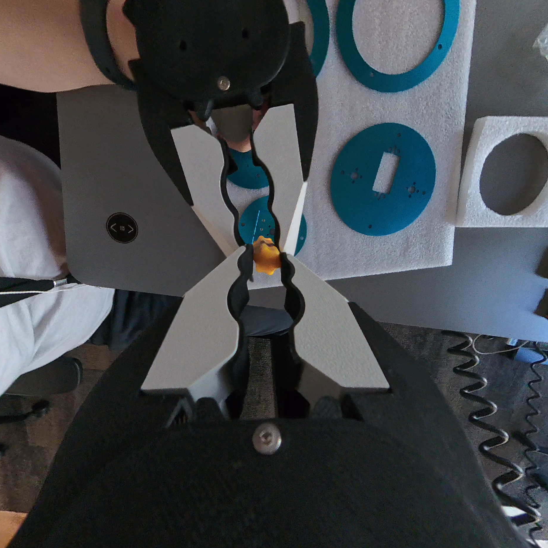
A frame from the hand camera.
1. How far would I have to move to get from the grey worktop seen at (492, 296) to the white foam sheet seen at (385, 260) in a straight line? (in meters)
Around 0.165 meters, point to point.
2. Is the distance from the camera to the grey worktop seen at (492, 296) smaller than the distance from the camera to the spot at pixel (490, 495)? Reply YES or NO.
NO
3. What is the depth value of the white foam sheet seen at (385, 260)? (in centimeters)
Depth: 29.9 centimeters.
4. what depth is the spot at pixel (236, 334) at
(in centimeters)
It's 8.0 centimeters away.
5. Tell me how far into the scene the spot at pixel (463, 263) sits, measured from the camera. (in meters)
Looks like 0.310 meters.
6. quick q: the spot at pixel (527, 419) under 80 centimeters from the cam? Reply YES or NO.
NO
